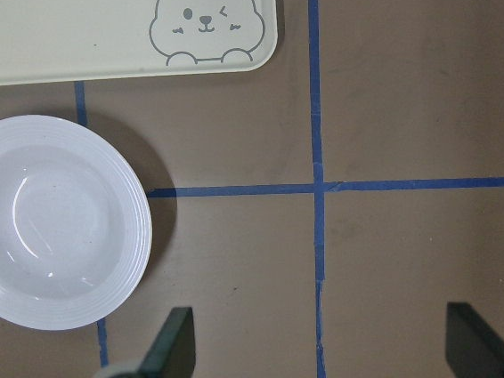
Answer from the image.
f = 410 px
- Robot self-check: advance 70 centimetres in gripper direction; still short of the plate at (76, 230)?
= No
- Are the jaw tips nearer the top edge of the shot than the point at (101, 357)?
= Yes
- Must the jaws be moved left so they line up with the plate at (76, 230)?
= Yes
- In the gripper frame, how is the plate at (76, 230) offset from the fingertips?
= Left: 23.8 centimetres, then down: 3.8 centimetres, then forward: 27.7 centimetres
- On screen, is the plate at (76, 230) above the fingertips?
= Yes
